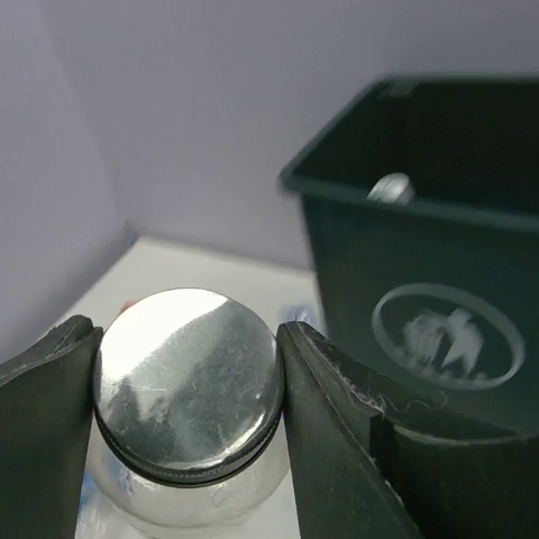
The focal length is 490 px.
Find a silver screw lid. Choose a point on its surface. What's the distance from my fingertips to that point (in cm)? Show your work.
Where the fingertips would meet: at (187, 328), depth ≈ 14.9 cm
Silver screw lid: at (189, 367), depth ≈ 12.4 cm
Forward = object depth − fingertip depth = 12.4 − 14.9 = -2.5 cm
Right of the fingertips ≈ 0.1 cm
Down from the fingertips ≈ 0.7 cm
Total distance = √(forward² + right² + down²) = √((-2.5)² + 0.1² + 0.7²) = 2.6 cm
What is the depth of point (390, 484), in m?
0.063
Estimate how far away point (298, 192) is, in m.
0.438
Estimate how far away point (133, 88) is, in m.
0.819
